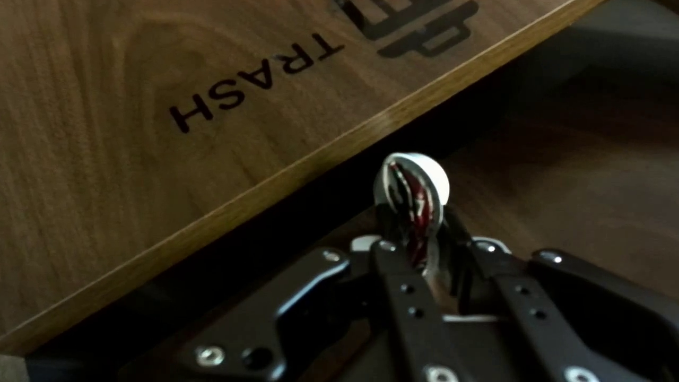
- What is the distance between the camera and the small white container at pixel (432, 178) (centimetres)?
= 15.2
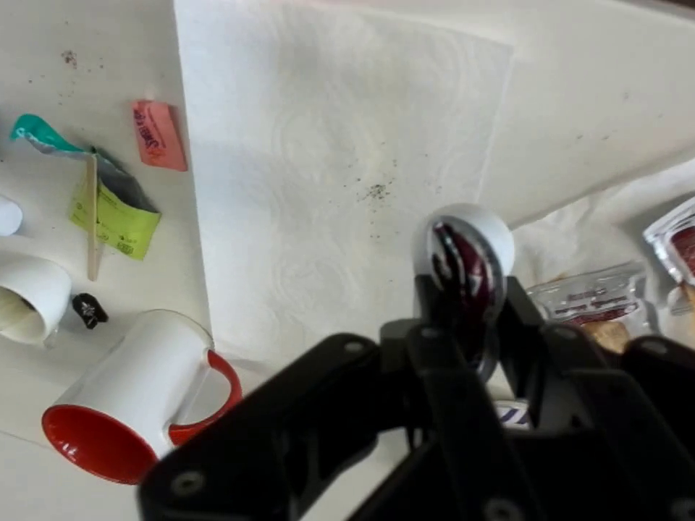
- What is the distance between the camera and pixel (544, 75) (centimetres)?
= 26.4
